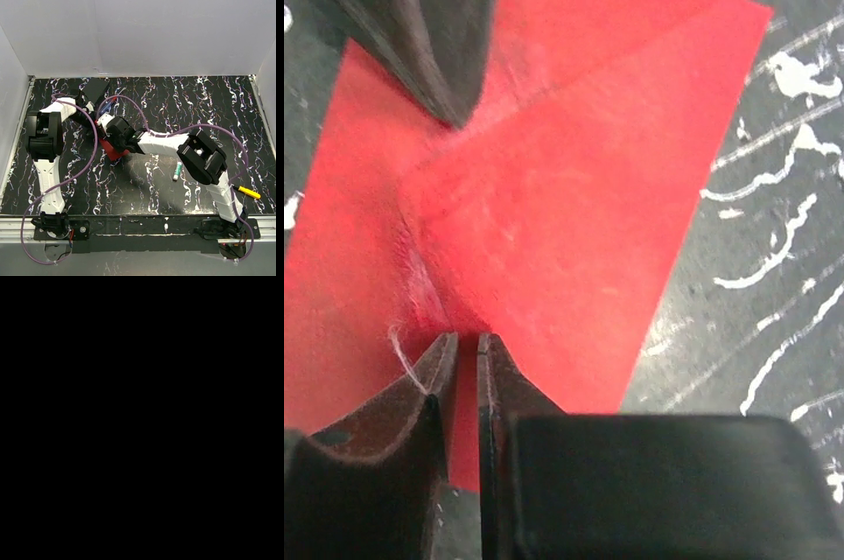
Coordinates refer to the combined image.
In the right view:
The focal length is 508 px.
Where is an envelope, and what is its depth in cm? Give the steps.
Pixel: (511, 245)
Edges: (314, 159), (674, 263)
Span in pixels = √((674 − 314)² + (263 − 159)²) = 375 px
Actual span ≈ 11.0 cm
Distance from the camera = focal length × actual span ÷ span in pixels = 508 × 11.0 ÷ 375 = 14.9 cm
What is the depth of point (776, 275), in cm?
15.7
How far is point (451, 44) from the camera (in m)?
0.112
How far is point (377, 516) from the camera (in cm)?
5.5
